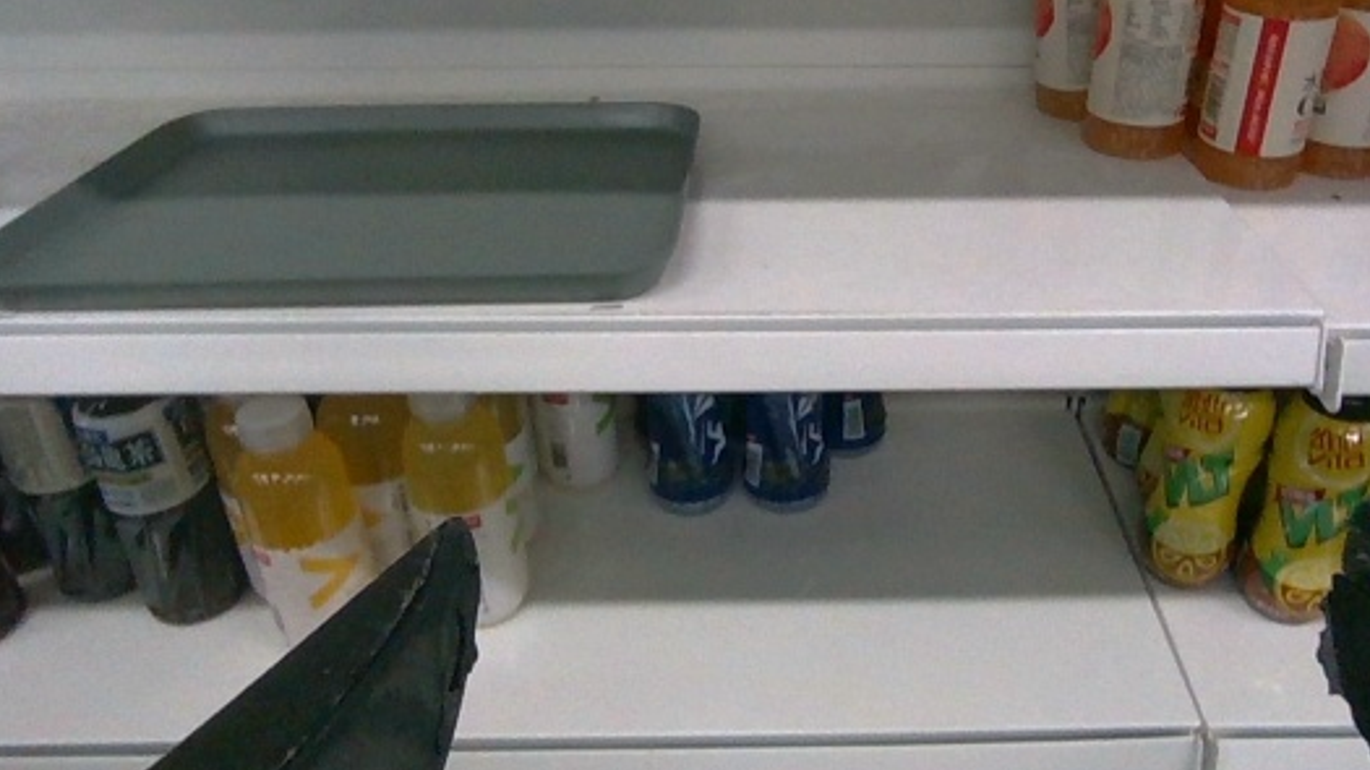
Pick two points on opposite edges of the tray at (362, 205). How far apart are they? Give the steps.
Actual size ~ 34.9 cm
Endpoints: (29, 211), (681, 200)
Apparent size = sqrt((681 - 29)**2 + (211 - 200)**2) = 652 px
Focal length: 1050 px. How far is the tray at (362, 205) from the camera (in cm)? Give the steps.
Distance = focal length * actual size / apparent size = 1050 * 34.9 / 652 = 56.2 cm
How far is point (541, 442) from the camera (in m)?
0.81
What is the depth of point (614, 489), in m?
0.84
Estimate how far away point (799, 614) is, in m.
0.73
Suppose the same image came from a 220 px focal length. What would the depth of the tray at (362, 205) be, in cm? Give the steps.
Distance = focal length * actual size / apparent size = 220 * 34.9 / 652 = 11.8 cm
